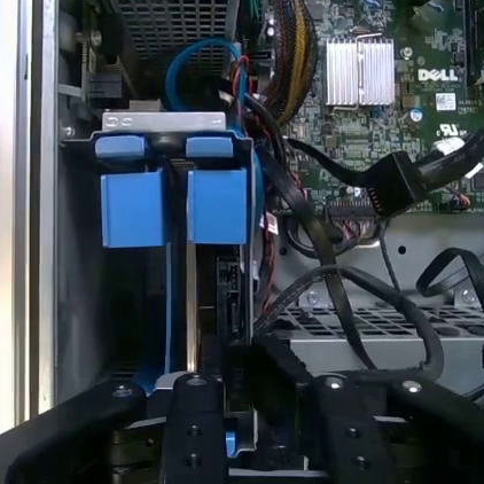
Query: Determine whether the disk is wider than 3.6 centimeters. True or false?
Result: false
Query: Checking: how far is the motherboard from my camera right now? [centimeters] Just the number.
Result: 29.5
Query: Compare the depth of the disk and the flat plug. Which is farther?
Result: disk
